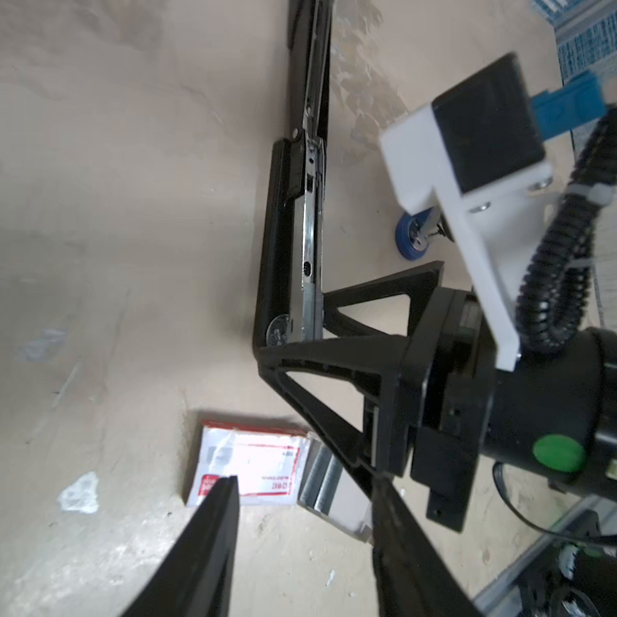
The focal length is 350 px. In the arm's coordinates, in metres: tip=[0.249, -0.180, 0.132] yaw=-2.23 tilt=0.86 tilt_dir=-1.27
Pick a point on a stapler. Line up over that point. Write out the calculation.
Stapler: pixel (295, 224)
Going straight down, the gripper lands at: (299, 498)
Gap right in the image ≈ 0.054 m
Gap up in the image ≈ 0.116 m
Image right, in the arm's axes = (cos(yaw), sin(yaw)) = (cos(-2.23), sin(-2.23)) = (-0.612, -0.790)
Image up, in the arm's axes = (-sin(yaw), cos(yaw)) = (0.790, -0.612)
Move = gap right × image right + gap up × image up = 0.054 × (-0.612, -0.790) + 0.116 × (0.790, -0.612) = (0.059, -0.114) m
New position = tip + move = (0.249, -0.180) + (0.059, -0.114) = (0.308, -0.294) m
Distance to move = √(0.059² + (-0.114)²) = 0.128 m
Lined up before moving (within 0.02 m)? 0.128 ≥ 0.02, so no
